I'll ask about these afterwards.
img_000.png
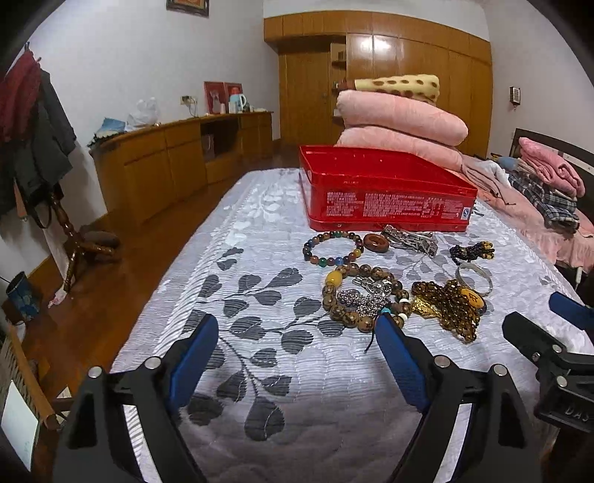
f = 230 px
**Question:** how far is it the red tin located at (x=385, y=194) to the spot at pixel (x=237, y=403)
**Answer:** 0.245 metres

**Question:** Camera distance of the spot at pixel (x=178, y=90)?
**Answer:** 1.580 metres

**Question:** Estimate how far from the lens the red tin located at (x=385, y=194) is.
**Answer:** 0.241 metres

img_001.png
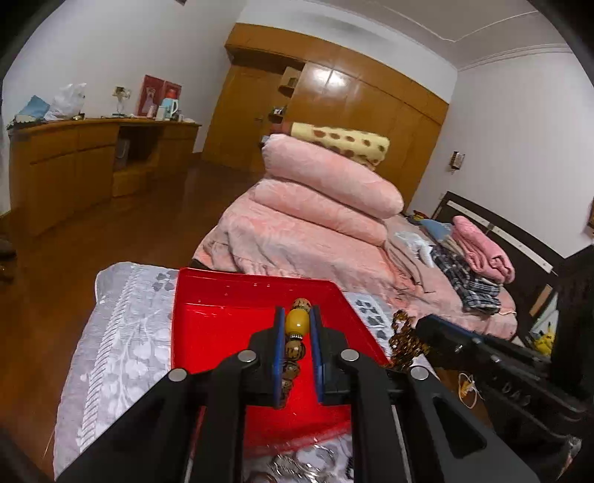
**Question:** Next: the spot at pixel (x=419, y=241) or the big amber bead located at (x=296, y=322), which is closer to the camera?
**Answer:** The big amber bead located at (x=296, y=322)

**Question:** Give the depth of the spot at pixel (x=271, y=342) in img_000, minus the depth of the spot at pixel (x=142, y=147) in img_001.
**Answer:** -1.457 metres

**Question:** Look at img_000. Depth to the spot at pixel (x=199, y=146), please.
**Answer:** 1.593 metres

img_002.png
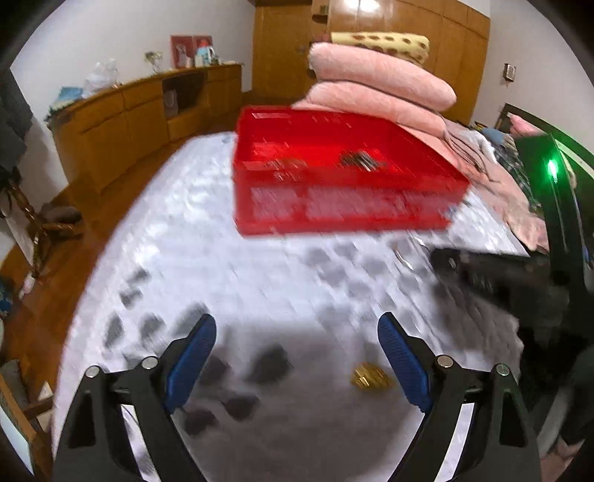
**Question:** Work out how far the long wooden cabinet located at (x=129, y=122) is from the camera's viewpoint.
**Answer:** 1.008 metres

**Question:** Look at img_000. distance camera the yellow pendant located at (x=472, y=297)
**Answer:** 0.159 metres

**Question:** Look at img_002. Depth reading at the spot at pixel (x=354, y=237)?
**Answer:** 0.210 metres

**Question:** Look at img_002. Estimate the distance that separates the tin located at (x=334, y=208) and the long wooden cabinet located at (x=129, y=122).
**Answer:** 1.616 metres

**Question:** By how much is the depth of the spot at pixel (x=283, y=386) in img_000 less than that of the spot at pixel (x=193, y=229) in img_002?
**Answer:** 0.082 metres

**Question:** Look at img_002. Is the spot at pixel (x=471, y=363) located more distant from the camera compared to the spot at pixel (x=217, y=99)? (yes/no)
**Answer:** No

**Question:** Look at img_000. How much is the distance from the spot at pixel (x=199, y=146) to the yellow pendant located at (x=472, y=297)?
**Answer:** 1.941 metres

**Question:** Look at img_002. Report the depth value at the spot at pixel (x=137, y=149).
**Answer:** 1.178 metres

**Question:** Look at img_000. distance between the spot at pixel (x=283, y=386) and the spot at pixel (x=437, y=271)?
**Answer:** 0.186 metres

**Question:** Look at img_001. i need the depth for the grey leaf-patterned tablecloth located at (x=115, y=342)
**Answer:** 0.197 metres

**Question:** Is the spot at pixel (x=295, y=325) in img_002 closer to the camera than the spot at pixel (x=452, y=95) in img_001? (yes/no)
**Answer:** Yes

